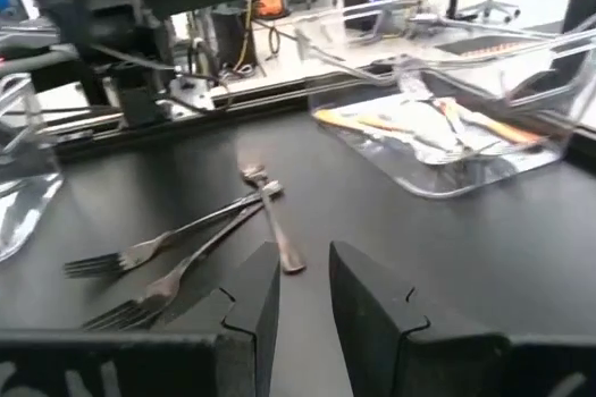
Operator: Gripper needs to go left or right to reach the slim greyish fork at (x=111, y=264)? Reply in plain English.
Robot: To reach the slim greyish fork at (x=111, y=264), the hand has to go left.
Operator: do i go right to grab the dark fork at (x=134, y=313)?
Robot: No
Operator: Give the along-axis distance from the fingertip plane to the dark fork at (x=134, y=313). Answer in m. Reply in plain English.
Robot: The approach depth from the fingertips to the dark fork at (x=134, y=313) is about 0.095 meters.
Operator: Gripper-frame vertical error to the dark fork at (x=134, y=313), in m? Reply in plain English.
Robot: The vertical component of the dark fork at (x=134, y=313)'s offset from the gripper axis, in the wrist image, is 0.097 meters down.
Operator: Looking at the wrist camera feed, what's the up/down separation between the slim greyish fork at (x=111, y=264) and the gripper's pointing line, in m? Reply in plain English.
Robot: From the hand camera's perspective, the slim greyish fork at (x=111, y=264) is offset from the gripper centerline by 0.088 meters down.
Operator: If the end effector travels 0.08 meters straight along where it's pointed, does it stop short of the slim greyish fork at (x=111, y=264)?
Robot: Yes
